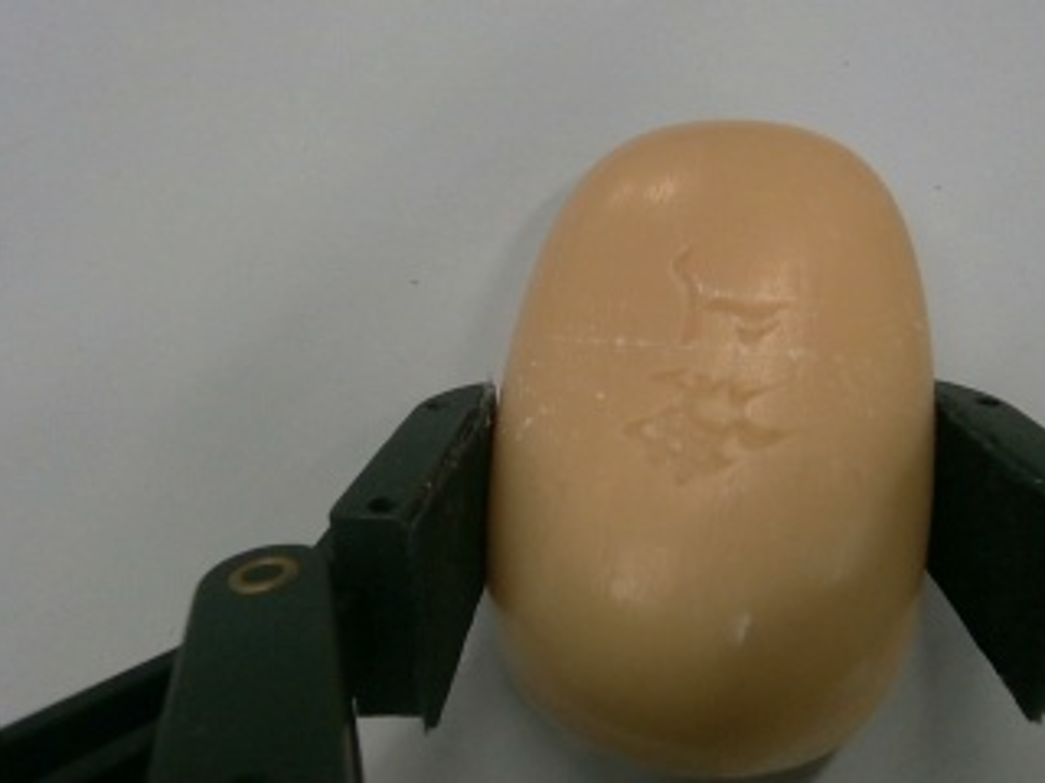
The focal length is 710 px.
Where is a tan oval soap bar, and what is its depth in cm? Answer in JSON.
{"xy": [716, 451], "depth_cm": 7.4}
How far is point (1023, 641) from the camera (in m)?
0.071
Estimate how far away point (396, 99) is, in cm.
13.8
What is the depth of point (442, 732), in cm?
9.8
